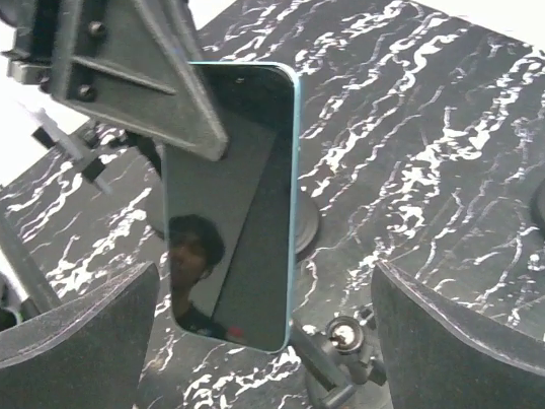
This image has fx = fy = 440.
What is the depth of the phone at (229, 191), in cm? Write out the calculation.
Actual span ≈ 13.5 cm
Opposite edges: (224, 341), (234, 62)
Apparent span = sqrt((234 - 224)^2 + (341 - 62)^2) = 279 px
Depth = focal length * actual span / apparent span = 440 * 13.5 / 279 = 21.3 cm
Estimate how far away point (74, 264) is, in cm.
58.0
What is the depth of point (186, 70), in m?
0.176
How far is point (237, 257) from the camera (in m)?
0.207
